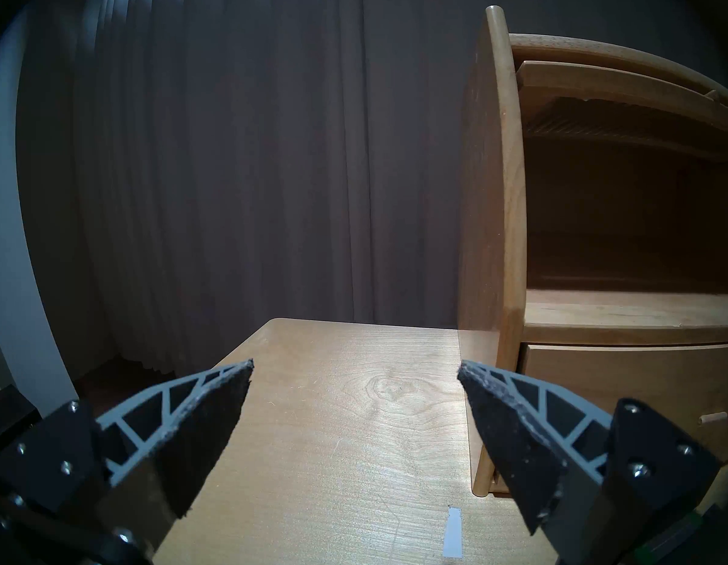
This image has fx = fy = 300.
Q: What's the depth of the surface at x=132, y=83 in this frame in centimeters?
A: 113.0 centimeters
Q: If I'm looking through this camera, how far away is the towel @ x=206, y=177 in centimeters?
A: not in view
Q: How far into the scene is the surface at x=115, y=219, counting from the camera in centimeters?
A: 133.8 centimeters
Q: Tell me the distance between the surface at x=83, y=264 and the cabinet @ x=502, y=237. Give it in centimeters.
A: 210.9 centimeters
